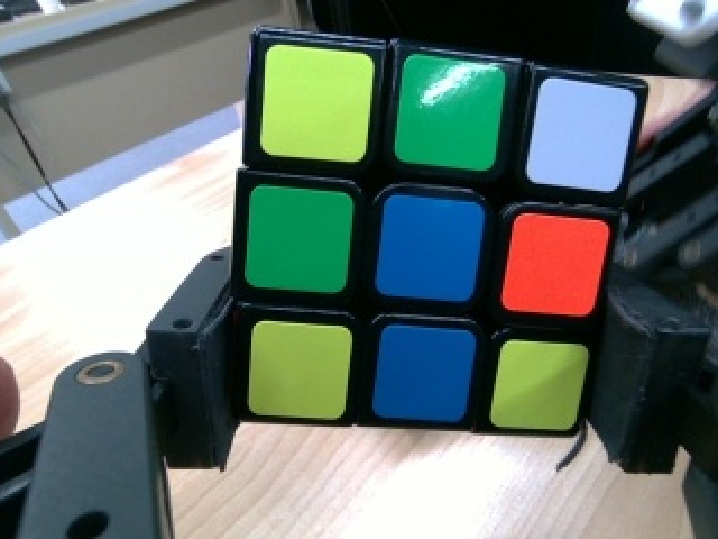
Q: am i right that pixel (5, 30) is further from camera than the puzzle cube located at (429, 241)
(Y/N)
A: Y
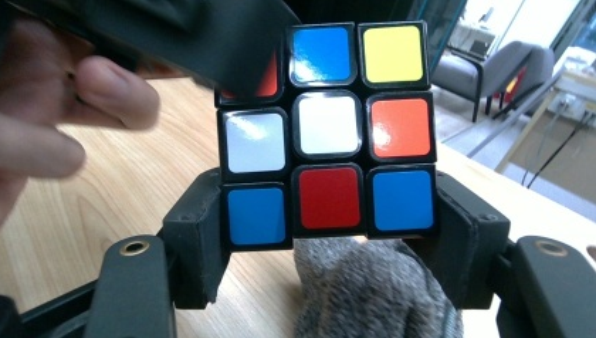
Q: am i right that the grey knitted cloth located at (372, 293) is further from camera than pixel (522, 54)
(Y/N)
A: N
